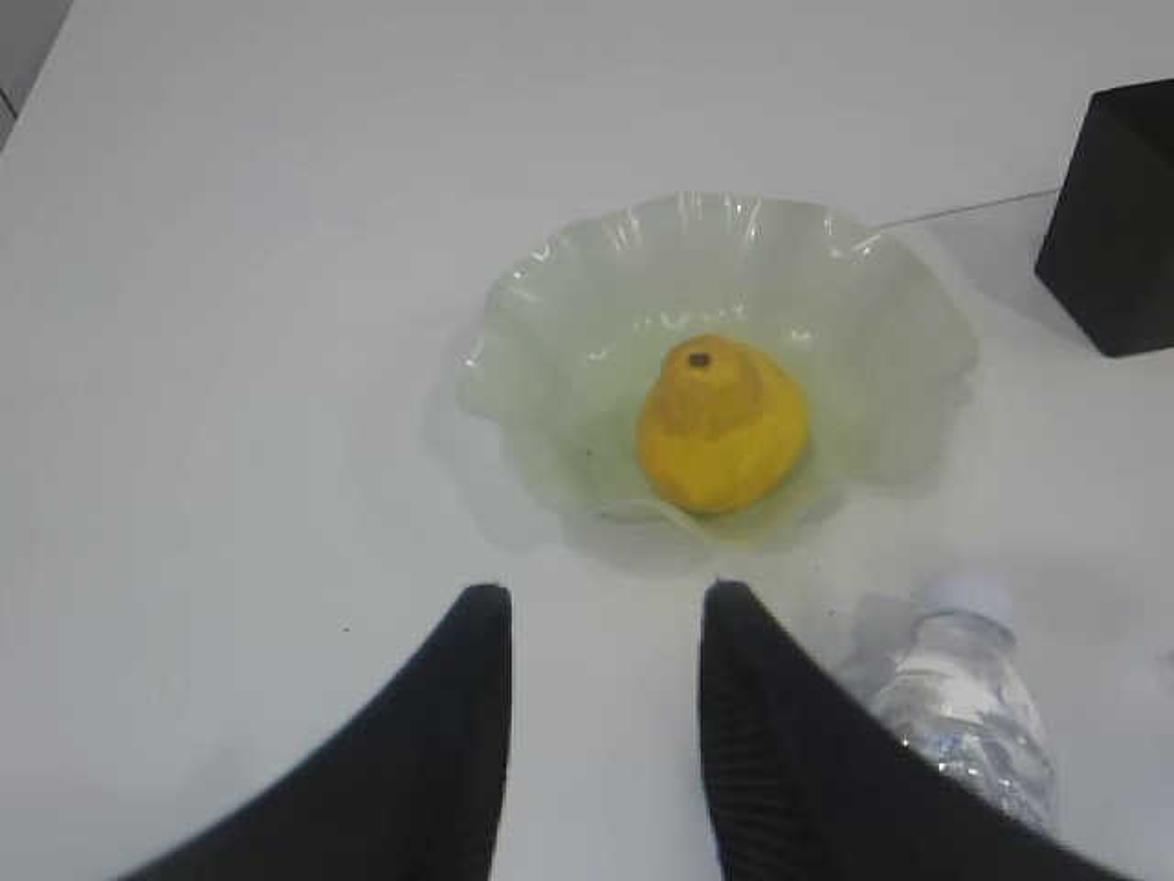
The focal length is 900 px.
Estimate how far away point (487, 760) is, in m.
0.099
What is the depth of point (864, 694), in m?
0.337
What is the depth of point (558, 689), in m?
0.350
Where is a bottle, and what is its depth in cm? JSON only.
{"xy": [956, 702], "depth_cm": 28.1}
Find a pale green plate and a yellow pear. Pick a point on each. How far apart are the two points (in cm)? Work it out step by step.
Pale green plate: at (793, 279), depth ≈ 45.6 cm
Yellow pear: at (723, 413), depth ≈ 34.8 cm
Offset across the image ≈ 8.5 cm
Depth offset = 45.6 − 34.8 = 10.8 cm
Total distance = √(offset across the image² + depth offset²) = √(8.5² + 10.8²) = 13.7 cm
